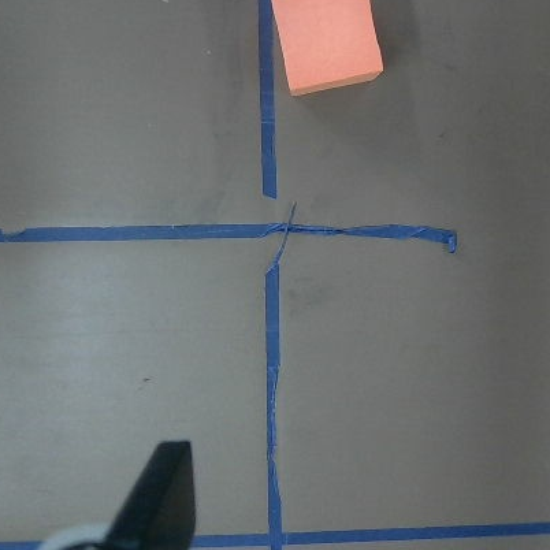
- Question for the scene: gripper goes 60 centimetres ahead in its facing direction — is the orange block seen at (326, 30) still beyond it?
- No.
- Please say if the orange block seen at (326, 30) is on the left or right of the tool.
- Left.
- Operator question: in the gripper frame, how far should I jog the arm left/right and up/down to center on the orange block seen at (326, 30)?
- 2.0 centimetres left and 15.1 centimetres up.
